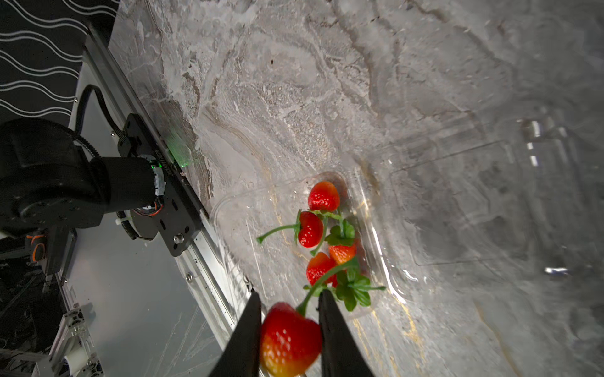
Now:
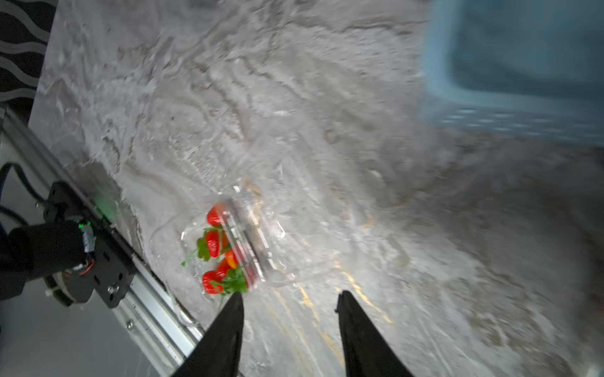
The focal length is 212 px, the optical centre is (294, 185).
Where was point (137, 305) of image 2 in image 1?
[199, 262]
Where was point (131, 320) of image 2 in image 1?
[191, 274]
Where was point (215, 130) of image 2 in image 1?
[329, 86]
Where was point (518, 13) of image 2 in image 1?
out of view
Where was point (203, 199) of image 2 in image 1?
[295, 172]
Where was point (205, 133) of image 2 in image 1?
[315, 88]
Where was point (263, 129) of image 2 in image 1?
[407, 97]
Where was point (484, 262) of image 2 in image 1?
out of view
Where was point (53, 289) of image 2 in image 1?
[122, 220]
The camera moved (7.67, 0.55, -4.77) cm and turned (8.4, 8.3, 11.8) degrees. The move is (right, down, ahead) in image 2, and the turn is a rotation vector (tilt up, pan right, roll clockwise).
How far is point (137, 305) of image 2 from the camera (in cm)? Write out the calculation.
In image 1: (199, 262)
Lens distortion: small, but non-square pixels can throw off triangulation
Depth ≈ 28.1 cm
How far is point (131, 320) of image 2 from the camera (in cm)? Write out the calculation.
In image 1: (191, 274)
Lens distortion: small, but non-square pixels can throw off triangulation
Depth ≈ 28.1 cm
